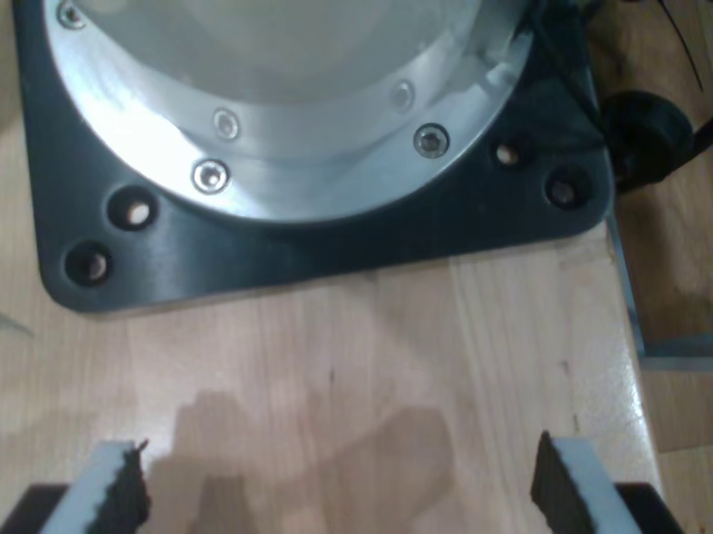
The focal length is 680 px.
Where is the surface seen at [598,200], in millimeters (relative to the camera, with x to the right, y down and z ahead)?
(62, -18, 176)

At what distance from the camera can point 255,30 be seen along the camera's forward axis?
0.117m

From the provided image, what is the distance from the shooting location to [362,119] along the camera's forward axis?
156 mm

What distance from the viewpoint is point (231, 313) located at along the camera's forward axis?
17.5cm

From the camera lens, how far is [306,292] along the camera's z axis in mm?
176

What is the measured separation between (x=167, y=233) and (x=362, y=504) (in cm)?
8.4

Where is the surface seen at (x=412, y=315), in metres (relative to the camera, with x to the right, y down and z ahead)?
(0.014, 0.011, 0.175)

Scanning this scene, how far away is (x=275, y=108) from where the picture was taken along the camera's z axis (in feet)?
0.480

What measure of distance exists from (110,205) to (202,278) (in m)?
0.030

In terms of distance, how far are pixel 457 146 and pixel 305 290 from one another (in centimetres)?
5.3

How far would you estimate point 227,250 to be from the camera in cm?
17.3

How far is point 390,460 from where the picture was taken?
17.1 centimetres

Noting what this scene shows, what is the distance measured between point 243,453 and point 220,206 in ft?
0.203

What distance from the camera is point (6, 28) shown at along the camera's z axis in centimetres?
18.2

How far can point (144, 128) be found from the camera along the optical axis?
0.163 meters

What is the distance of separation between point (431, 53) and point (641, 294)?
0.888 meters

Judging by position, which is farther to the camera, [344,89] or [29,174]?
[29,174]

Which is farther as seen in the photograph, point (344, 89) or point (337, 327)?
point (337, 327)

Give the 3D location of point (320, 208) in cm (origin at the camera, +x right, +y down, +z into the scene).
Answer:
(-0.9, -1.5, 16.3)

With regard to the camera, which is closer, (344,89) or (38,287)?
(344,89)

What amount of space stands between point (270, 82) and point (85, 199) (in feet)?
0.223
